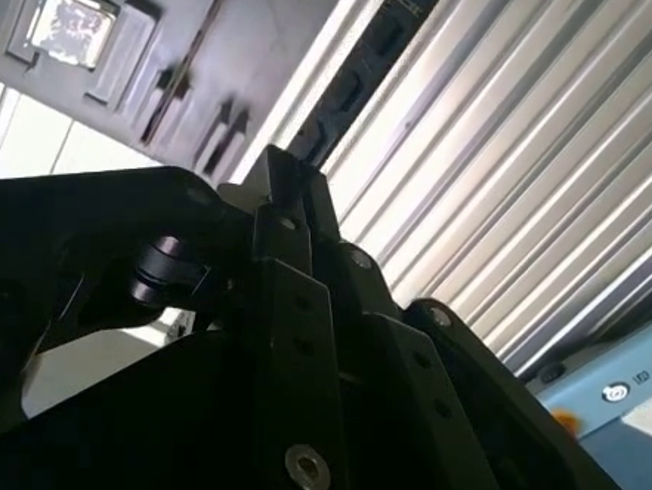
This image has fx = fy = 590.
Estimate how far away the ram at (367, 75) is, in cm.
14.0
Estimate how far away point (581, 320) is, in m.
0.388
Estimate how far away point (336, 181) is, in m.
0.340
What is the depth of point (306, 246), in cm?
11.5
